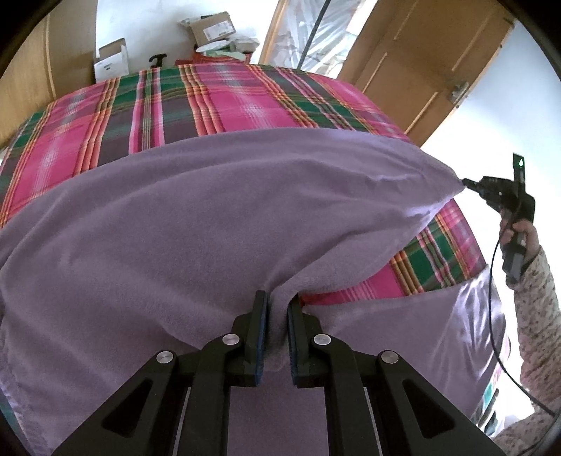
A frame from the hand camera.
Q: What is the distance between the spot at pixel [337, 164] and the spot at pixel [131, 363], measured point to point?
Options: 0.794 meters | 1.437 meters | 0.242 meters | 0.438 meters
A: 0.242 meters
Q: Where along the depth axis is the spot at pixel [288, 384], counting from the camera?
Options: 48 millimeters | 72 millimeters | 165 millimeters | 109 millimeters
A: 109 millimeters
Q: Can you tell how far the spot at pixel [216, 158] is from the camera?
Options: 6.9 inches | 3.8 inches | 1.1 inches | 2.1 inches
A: 6.9 inches
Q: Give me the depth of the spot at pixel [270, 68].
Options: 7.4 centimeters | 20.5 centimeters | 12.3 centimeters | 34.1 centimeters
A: 34.1 centimeters
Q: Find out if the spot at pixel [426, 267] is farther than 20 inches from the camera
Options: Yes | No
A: No
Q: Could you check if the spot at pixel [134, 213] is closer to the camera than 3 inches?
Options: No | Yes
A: No
